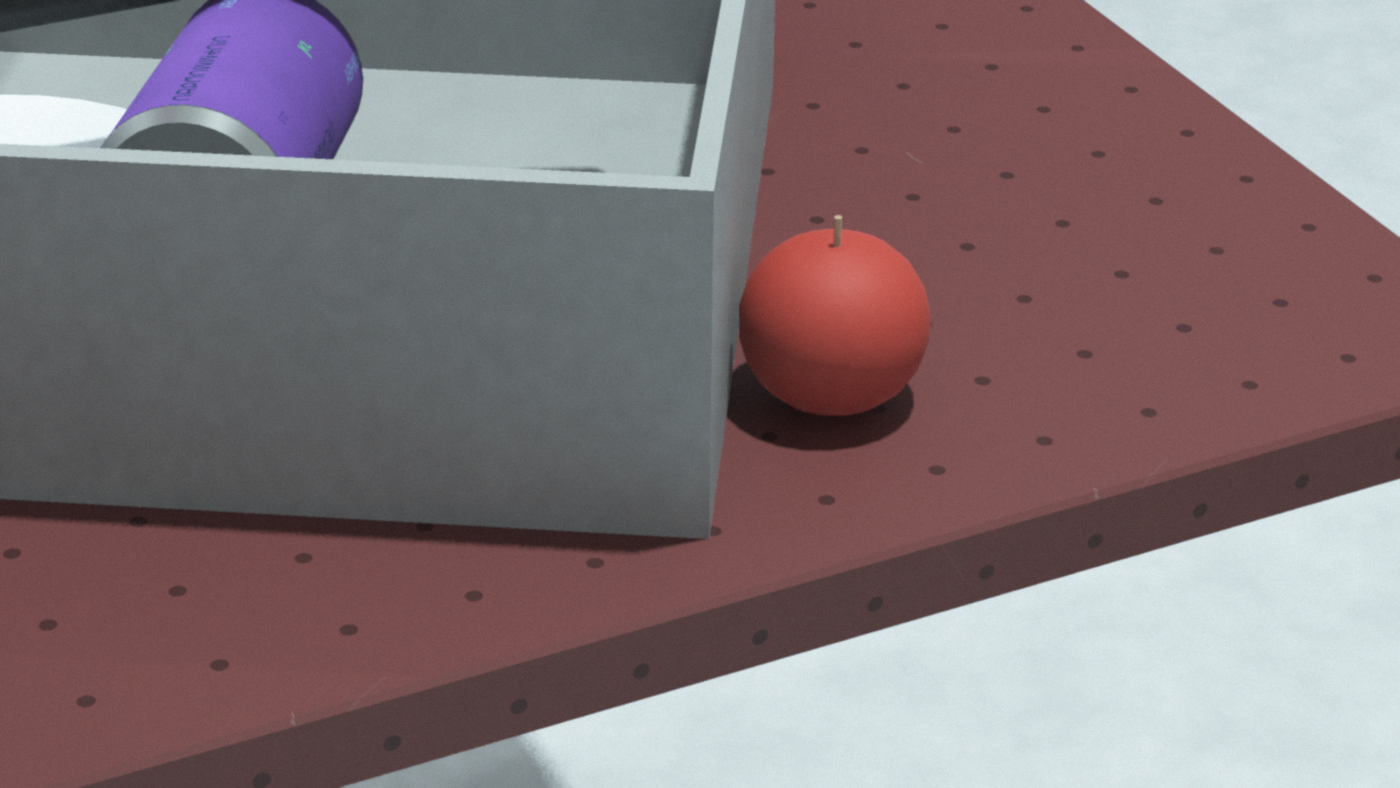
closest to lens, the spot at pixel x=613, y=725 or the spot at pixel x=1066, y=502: spot at pixel x=1066, y=502
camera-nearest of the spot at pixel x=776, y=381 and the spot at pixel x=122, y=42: spot at pixel x=776, y=381
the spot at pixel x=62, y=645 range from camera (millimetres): 890
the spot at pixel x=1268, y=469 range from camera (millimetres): 987
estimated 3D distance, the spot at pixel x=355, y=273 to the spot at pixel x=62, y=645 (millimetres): 136
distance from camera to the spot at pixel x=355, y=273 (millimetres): 897
